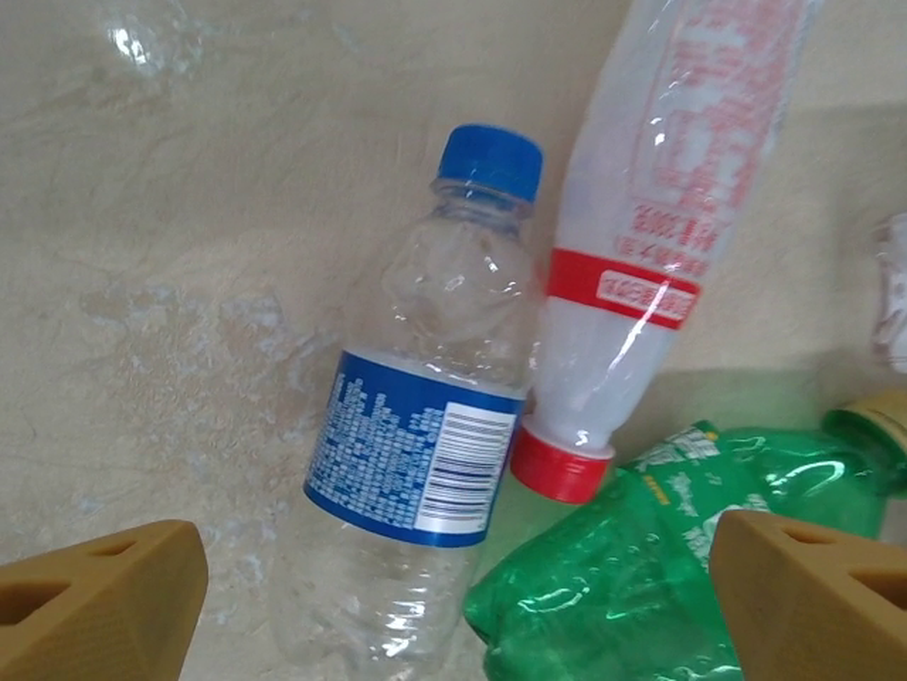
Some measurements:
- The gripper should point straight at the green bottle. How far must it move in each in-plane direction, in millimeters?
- Right: 45mm, down: 66mm.
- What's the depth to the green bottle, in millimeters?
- Approximately 159mm.
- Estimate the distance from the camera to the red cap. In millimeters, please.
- Approximately 169mm.
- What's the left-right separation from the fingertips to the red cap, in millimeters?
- Right: 34mm.
